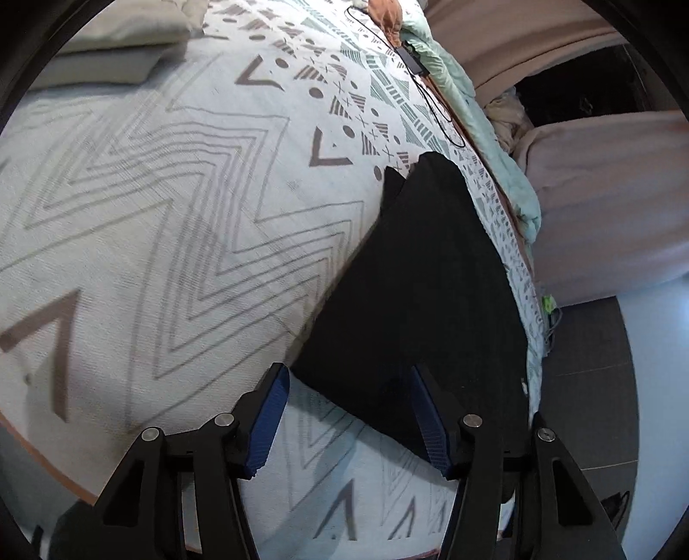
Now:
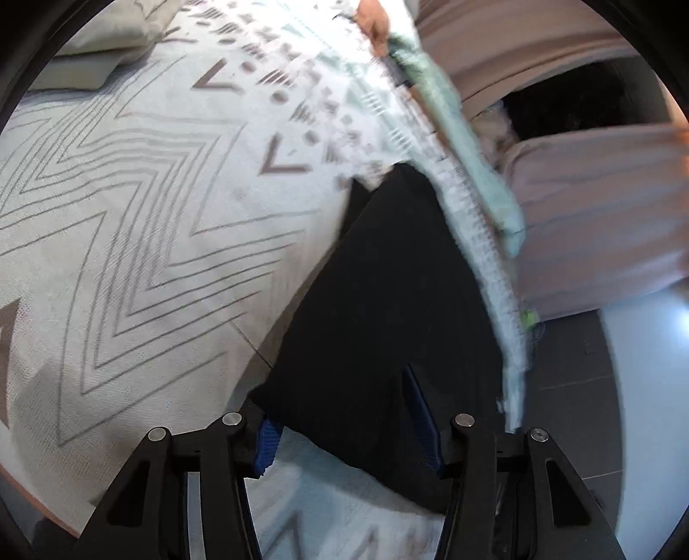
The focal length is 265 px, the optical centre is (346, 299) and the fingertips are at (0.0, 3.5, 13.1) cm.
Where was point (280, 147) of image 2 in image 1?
[323, 141]
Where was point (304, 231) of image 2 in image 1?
[351, 220]
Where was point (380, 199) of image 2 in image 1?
[409, 188]
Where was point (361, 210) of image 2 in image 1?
[395, 198]
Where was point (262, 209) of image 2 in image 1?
[315, 199]
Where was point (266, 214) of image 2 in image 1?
[319, 204]
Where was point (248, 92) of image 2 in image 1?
[287, 88]
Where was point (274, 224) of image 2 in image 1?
[326, 213]
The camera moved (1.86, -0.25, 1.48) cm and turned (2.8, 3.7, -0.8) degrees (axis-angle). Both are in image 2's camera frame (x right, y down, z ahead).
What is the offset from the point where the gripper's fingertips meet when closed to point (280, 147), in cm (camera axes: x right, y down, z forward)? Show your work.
Same point in image 1: (323, 141)
Lens distortion: too large to triangulate
Depth ≈ 15.5 cm
Right of the camera ≈ -4.5 cm
Down from the camera ≈ -10.4 cm
From the fingertips = (right, down, depth) - fingertips = (-4.5, -10.4, 15.5) - (0.0, 3.5, 13.1) = (-4.5, -13.9, 2.4) cm
Between the fingers? no
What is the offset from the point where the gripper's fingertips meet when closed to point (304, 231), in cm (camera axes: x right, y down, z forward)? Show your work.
Same point in image 1: (351, 220)
Lens distortion: small
Without the rotation = (351, 220) rotated by (-2.8, -3.7, 0.8) degrees = (335, 234)
Parallax in x = 335 - 304 = 31 px
Pixels from centre = 335 - 346 = -11 px
Depth = (focal length × move right - pixels from centre × move ahead) / parallax = (265 × 1.86 - (-11) × 1.48) / 31 = (492.9 - (-16.28)) / 31 = 509.18 / 31 = 16.4 cm
Right of the camera ≈ -2.7 cm
Down from the camera ≈ -4.4 cm
From the fingertips = (right, down, depth) - fingertips = (-2.7, -4.4, 16.4) - (0.0, 3.5, 13.1) = (-2.7, -7.9, 3.3) cm
Between the fingers? no
